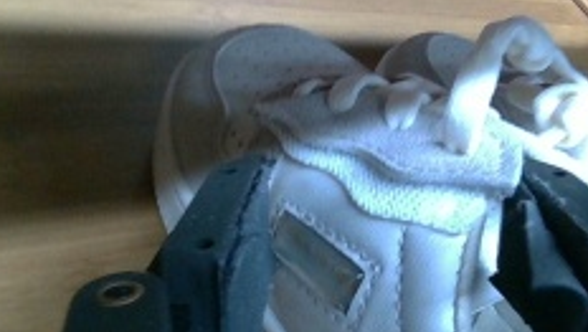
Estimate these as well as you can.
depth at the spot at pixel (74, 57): 0.178 metres
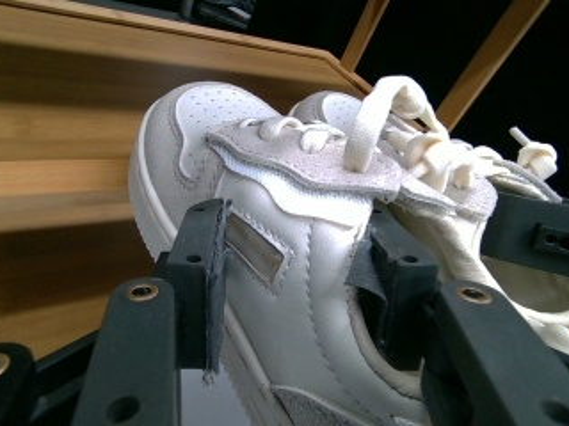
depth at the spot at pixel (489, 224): 0.135 metres
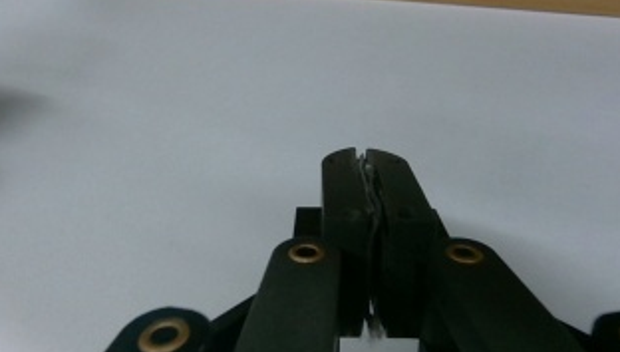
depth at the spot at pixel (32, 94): 0.253 metres
